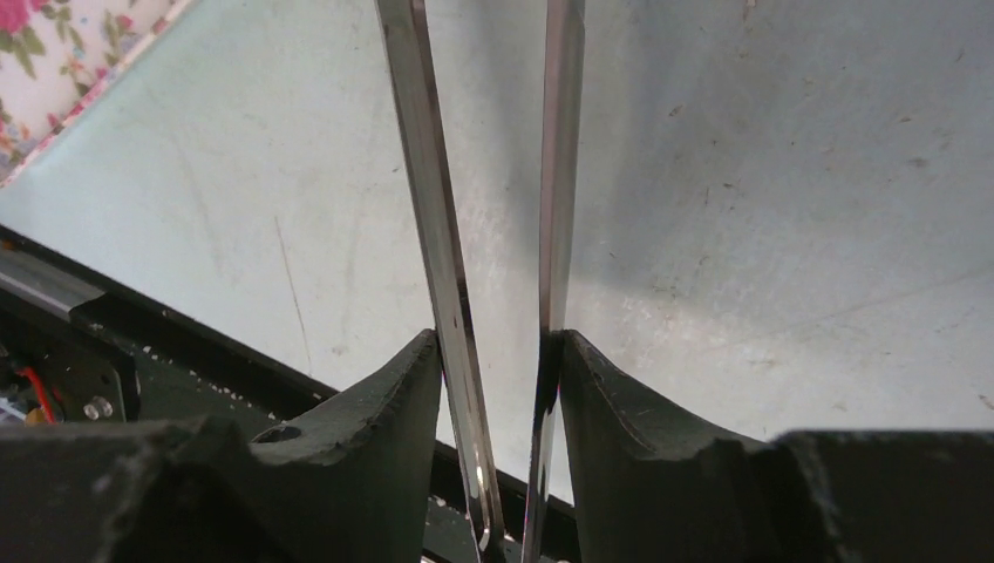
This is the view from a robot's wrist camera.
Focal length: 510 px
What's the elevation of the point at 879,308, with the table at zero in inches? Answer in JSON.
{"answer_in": 0}
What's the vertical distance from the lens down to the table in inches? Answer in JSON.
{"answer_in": 6}
